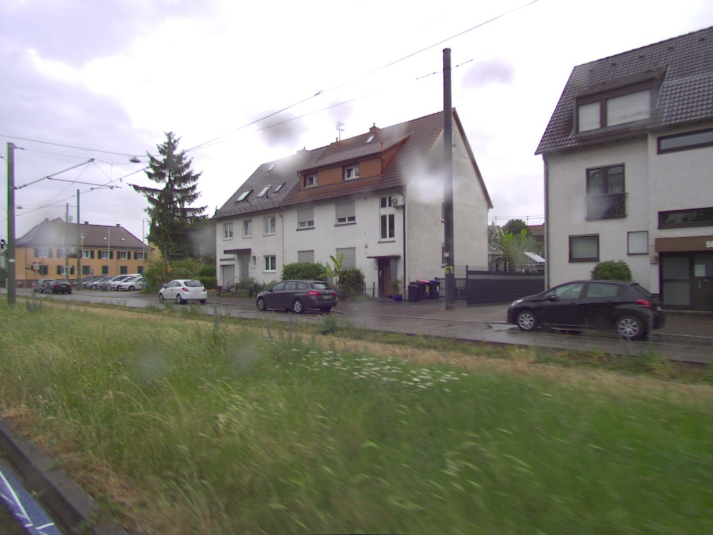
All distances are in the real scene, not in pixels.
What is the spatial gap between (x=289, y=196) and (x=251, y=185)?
949cm

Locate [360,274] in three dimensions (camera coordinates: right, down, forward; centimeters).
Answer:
(21, 42, 2542)

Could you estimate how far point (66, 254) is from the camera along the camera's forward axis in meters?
64.2

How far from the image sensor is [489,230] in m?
32.4

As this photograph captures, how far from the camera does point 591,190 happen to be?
18989 millimetres

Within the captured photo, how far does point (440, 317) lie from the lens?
18099 mm

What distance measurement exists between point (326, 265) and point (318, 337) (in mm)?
15060

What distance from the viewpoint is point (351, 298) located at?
24.9 m

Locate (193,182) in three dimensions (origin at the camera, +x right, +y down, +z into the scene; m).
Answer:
(-15.87, -8.07, 43.53)

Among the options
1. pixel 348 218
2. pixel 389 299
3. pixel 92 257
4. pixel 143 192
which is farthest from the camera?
pixel 92 257

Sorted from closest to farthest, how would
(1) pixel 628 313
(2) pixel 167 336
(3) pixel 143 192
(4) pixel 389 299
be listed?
(2) pixel 167 336 → (1) pixel 628 313 → (4) pixel 389 299 → (3) pixel 143 192

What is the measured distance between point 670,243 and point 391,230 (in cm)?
1546

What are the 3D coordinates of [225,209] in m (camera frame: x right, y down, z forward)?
(-11.62, -5.01, 39.57)

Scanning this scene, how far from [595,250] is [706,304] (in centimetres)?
435

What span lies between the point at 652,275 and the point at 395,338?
1234cm

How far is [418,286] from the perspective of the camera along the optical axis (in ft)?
80.7

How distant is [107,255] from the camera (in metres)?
80.4

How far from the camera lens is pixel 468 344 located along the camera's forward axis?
9.34 meters

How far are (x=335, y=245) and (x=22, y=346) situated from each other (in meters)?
22.2

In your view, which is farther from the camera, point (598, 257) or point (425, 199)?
point (425, 199)

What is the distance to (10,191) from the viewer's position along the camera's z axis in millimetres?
18868

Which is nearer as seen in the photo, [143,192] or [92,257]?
[143,192]

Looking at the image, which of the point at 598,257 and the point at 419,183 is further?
the point at 419,183
